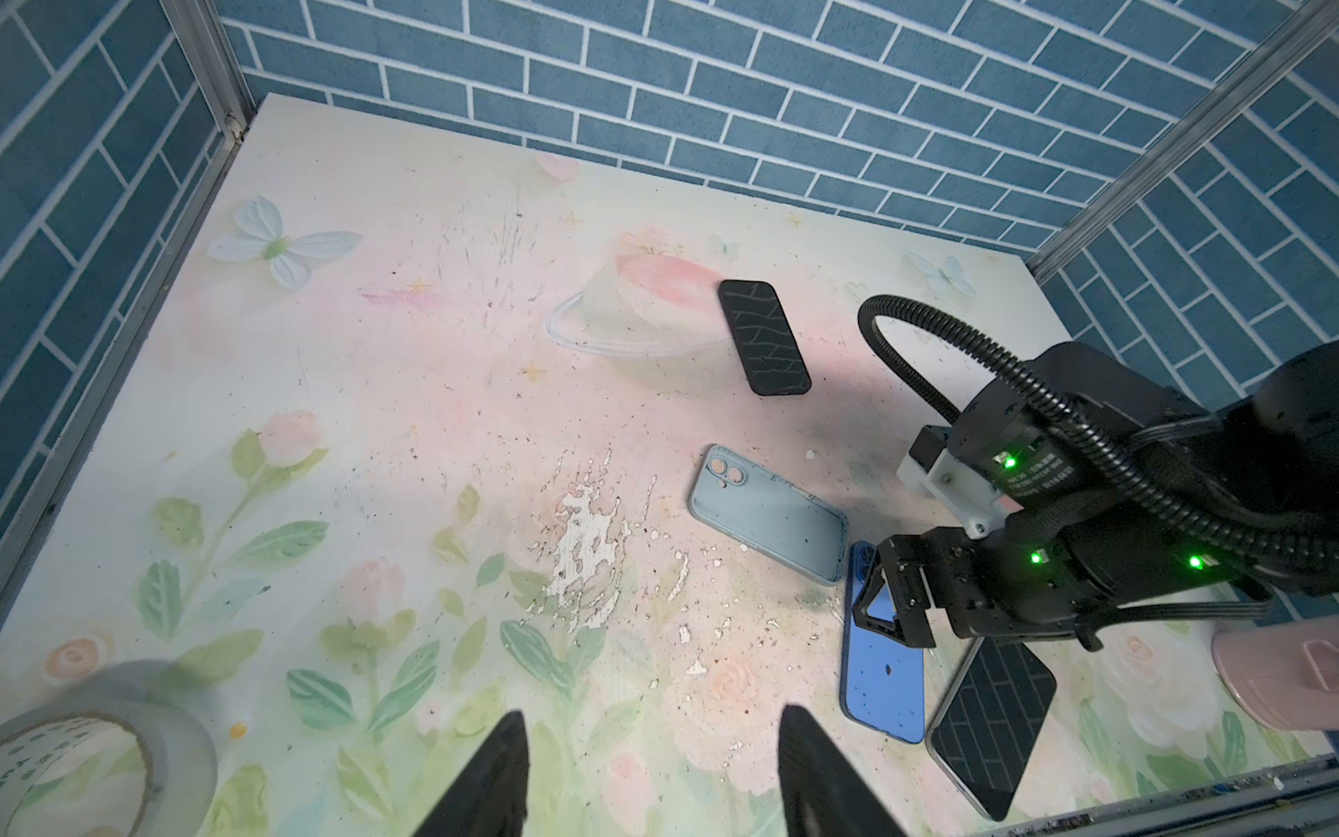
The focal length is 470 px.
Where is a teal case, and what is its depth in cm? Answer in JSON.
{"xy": [741, 498], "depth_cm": 43.4}
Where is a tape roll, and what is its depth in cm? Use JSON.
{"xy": [192, 774], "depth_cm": 24.3}
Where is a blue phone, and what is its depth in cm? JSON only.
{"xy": [881, 667], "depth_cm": 38.7}
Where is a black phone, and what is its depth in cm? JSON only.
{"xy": [760, 329], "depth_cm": 53.1}
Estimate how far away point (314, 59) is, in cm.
50.4
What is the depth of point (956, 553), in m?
0.293
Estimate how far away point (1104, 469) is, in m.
0.193
